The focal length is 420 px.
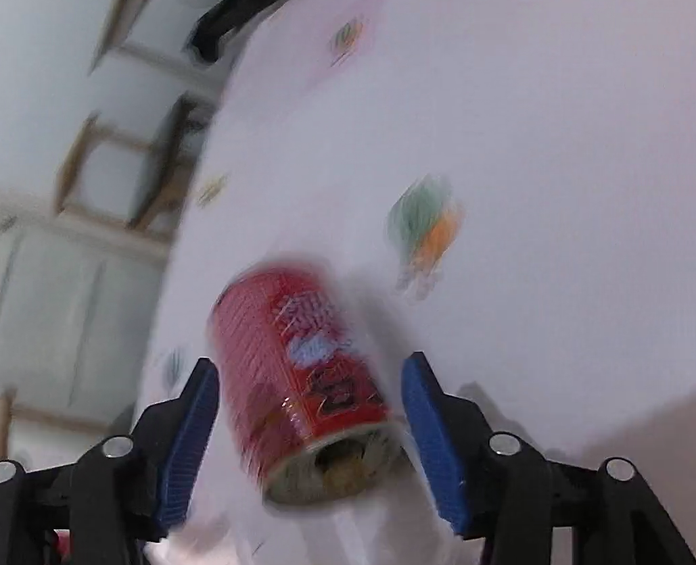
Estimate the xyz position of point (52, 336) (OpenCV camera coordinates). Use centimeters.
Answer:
(-123.5, 24.5, 143.3)

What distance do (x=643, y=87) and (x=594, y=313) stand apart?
0.093 m

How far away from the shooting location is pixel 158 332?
46.7 cm

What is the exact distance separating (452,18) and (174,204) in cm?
116.0

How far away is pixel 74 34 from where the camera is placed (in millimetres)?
1190

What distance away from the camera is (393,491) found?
168 millimetres

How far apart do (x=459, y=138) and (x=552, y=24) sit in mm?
81

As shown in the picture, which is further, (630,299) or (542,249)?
(542,249)

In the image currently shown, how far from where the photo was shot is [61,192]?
1.207 meters

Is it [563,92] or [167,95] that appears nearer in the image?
[563,92]

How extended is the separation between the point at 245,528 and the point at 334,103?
12.47 inches

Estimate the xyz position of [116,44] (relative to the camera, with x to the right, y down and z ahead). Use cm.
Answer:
(-60.3, -63.4, 85.0)

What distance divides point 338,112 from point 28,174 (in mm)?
1485

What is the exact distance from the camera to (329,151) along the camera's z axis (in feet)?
0.944

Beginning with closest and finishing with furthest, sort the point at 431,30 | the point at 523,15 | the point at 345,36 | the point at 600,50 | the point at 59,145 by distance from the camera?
the point at 600,50 < the point at 523,15 < the point at 431,30 < the point at 345,36 < the point at 59,145

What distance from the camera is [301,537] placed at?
201 mm

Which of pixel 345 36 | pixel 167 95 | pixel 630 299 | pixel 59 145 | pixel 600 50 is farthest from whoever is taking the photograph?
pixel 167 95

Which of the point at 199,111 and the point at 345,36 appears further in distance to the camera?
the point at 199,111

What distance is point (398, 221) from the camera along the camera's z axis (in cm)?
21.4

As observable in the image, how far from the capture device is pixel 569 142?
14.7 cm

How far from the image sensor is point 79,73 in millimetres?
1235

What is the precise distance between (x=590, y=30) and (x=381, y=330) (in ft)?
0.588

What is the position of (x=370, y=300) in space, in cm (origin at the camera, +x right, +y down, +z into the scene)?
(1.2, 0.9, 21.3)
